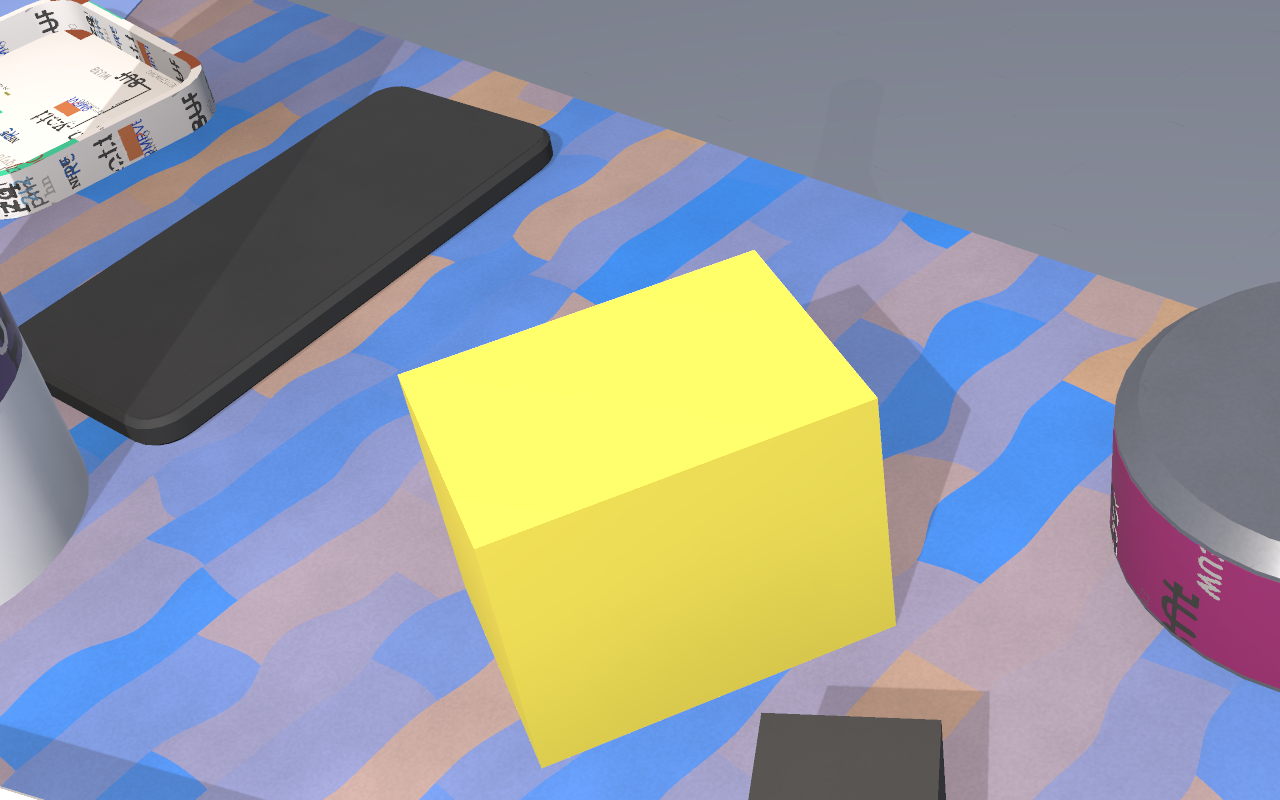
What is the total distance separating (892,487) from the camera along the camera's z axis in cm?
34.0

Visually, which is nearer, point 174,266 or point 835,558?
point 835,558

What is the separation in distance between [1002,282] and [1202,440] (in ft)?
0.35

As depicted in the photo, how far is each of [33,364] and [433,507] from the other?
95 mm

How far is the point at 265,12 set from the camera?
1.867 feet

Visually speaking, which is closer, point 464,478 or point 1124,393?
point 464,478

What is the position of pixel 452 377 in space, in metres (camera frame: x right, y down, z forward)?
(-0.034, -0.004, 0.298)

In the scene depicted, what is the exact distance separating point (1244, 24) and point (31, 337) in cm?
194.9

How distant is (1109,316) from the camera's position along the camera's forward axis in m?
0.37

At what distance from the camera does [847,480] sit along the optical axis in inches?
11.19

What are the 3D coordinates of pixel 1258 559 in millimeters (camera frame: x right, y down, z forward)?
(101, 26, 268)

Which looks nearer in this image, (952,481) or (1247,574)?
(1247,574)

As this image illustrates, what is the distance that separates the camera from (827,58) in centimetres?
217.2

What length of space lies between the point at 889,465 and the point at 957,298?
59 mm

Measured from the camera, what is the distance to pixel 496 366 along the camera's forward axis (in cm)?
29.9

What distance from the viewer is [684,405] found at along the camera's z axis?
0.28 metres

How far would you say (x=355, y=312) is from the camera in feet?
1.38

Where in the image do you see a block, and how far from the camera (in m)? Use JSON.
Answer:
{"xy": [658, 500], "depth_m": 0.271}
